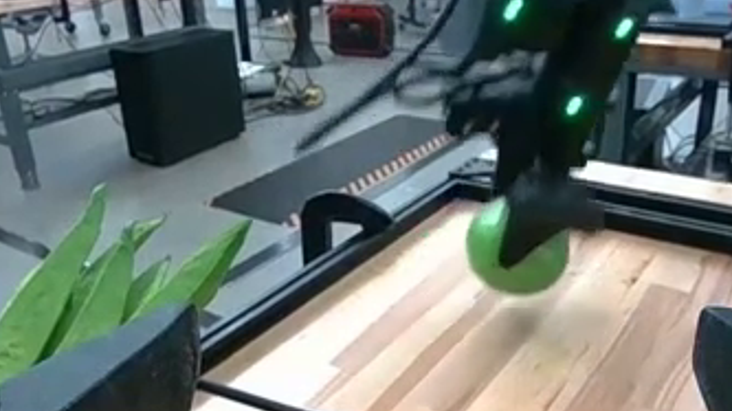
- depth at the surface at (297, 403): 0.5 m.
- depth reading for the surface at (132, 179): 3.3 m.
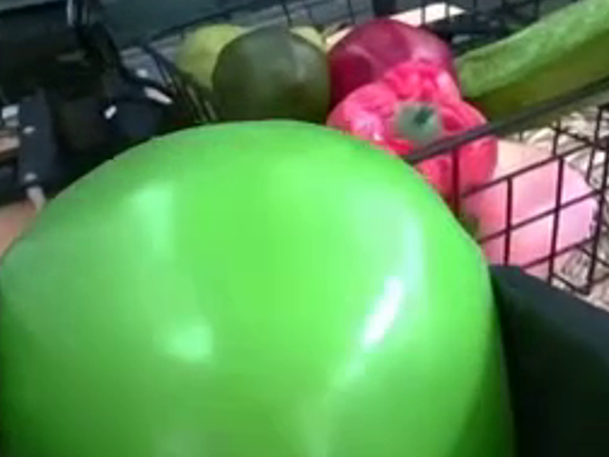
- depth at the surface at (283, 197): 0.1 m.
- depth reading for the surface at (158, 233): 0.1 m.
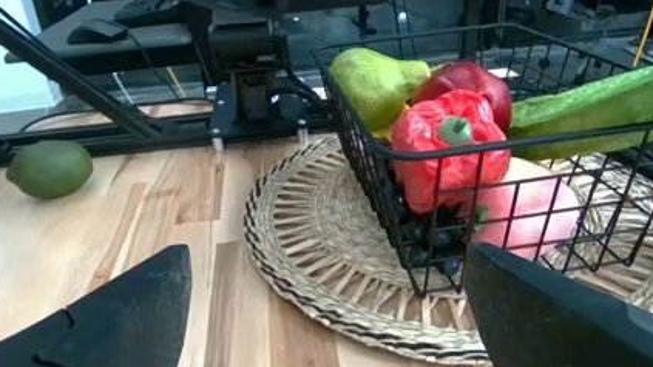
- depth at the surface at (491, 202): 0.3 m.
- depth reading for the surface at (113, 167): 0.6 m.
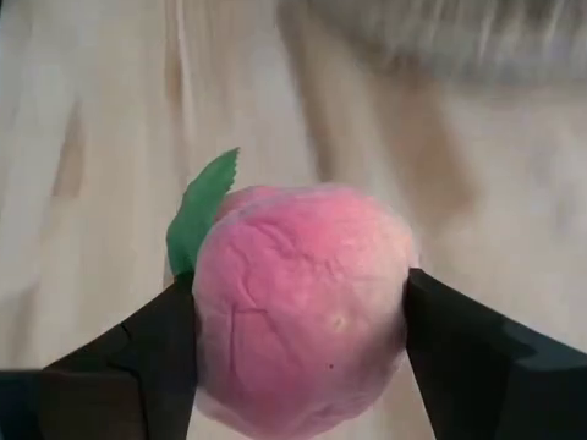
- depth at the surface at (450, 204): 0.2 m.
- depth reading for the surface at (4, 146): 0.3 m.
